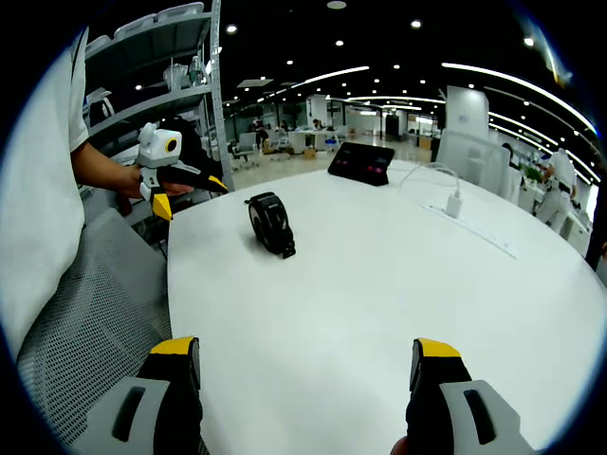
### please estimate depth for the surface at [284, 110]
486.2 cm.

### How far away does the surface at [209, 363] sit from the point where this was shot?
16.2 cm.

### Which is further off, the surface at [275, 135] or the surface at [185, 162]?
The surface at [275, 135].

### How far does the surface at [166, 109] lie from the point of view of this shot?
76.1 cm.

### depth of the surface at [218, 224]
43.4 cm.

### How far are the surface at [275, 135] and the surface at [209, 363] from each other?
559.5 cm.

### I'd like the distance from the camera to the surface at [198, 213].
50.0 cm.

